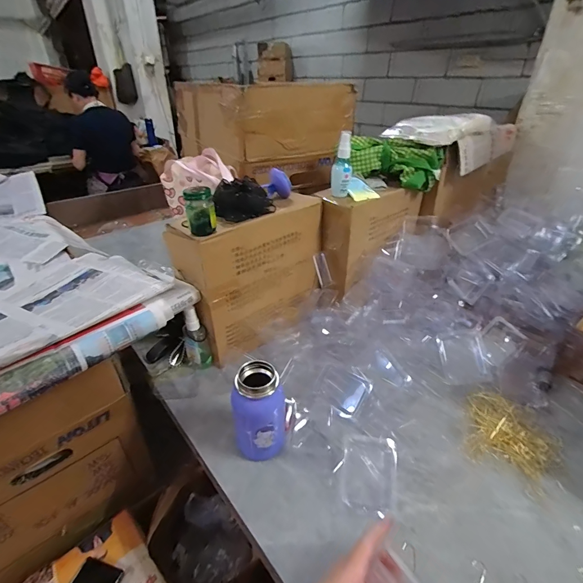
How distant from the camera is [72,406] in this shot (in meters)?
0.56

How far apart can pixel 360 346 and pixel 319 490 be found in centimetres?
29.6

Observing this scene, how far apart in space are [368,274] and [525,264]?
1.050 feet

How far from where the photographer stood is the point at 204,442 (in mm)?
531

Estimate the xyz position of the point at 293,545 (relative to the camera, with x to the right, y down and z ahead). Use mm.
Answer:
(2, 308, 408)

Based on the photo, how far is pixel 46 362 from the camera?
1.421ft

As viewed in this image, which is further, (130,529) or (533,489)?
(130,529)

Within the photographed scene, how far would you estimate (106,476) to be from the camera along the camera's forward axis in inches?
26.12

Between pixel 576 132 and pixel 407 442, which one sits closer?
pixel 407 442

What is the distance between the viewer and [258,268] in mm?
628

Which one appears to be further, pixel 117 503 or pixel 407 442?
pixel 117 503

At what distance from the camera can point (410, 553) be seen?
398 mm

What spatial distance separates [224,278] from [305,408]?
0.835 ft

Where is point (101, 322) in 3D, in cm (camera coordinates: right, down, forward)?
(-27.8, 4.6, 49.0)

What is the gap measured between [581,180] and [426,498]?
0.86 metres

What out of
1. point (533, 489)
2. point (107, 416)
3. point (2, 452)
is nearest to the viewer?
point (533, 489)

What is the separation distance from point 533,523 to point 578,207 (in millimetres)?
735

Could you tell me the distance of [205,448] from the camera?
52.0cm

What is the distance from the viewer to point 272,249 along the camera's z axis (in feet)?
2.08

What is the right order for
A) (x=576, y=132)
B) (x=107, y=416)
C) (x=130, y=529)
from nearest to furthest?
1. (x=107, y=416)
2. (x=130, y=529)
3. (x=576, y=132)

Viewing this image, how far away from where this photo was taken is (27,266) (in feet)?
2.38

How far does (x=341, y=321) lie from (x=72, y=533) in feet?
2.23

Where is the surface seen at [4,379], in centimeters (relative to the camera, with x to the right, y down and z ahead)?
(-34.8, 10.6, 40.7)
